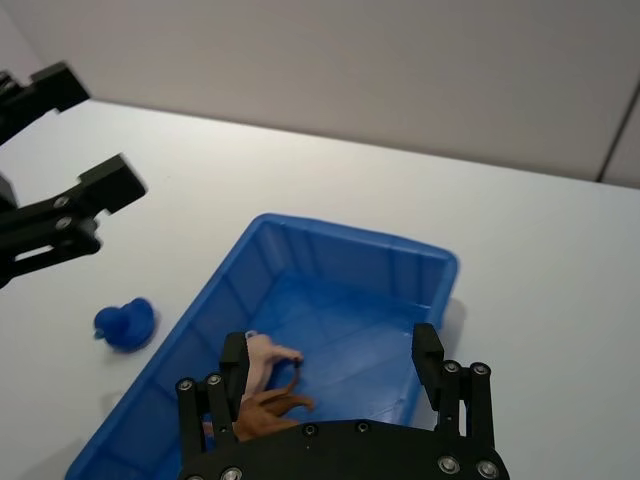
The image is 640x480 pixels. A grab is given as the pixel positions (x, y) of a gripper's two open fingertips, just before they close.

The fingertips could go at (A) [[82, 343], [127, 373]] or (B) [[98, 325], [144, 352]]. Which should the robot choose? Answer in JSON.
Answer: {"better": "B", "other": "slips"}

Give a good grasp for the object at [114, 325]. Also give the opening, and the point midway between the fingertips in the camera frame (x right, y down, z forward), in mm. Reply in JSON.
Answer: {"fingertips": [[97, 365], [160, 289]], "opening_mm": 87, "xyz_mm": [-178, 81, 373]}

